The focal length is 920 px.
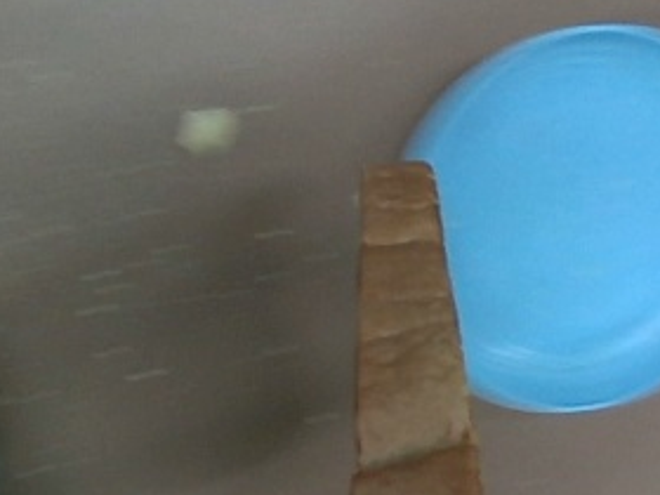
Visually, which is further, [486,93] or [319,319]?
[319,319]

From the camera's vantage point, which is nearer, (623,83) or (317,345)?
(623,83)

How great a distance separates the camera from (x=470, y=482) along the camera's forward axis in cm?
12.2

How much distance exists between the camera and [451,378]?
0.452 ft

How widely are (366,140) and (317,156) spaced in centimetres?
2.4

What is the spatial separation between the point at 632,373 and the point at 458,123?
17.0cm

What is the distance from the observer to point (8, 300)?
444 millimetres

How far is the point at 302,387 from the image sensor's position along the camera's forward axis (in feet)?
1.556

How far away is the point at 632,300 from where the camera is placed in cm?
47.5

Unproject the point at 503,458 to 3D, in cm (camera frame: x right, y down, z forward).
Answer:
(9.7, 11.9, 50.1)

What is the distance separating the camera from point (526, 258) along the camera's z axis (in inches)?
18.12

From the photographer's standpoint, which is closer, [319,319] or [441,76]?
[441,76]

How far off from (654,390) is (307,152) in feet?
0.783

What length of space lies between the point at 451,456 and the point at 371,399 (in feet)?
0.053

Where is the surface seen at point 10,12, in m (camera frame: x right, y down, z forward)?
(-0.129, -0.096, 0.408)

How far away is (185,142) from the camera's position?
43.1cm

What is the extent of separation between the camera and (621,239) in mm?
463

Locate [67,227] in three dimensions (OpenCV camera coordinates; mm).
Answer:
(-116, -8, 437)

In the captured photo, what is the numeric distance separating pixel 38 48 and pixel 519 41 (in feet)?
0.693

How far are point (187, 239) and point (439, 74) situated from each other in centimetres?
14.1

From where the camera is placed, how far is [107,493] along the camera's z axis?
480 mm
